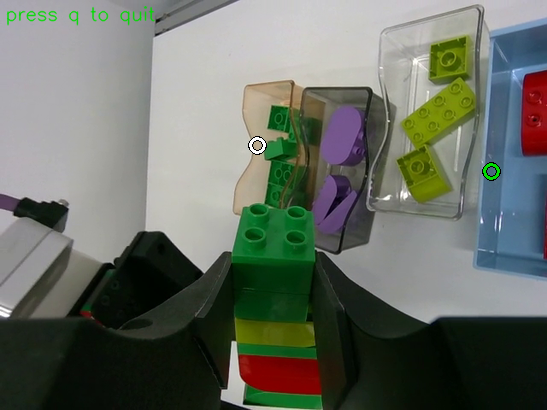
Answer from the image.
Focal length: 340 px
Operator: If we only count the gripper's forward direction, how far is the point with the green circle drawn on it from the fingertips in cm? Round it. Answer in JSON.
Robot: {"value_cm": 10}
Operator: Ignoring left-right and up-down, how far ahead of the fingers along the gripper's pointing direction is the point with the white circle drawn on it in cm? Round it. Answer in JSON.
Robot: {"value_cm": 27}
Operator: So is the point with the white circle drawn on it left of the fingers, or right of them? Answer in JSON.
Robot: {"value": "left"}
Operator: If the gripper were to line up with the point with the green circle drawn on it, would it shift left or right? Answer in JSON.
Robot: {"value": "right"}
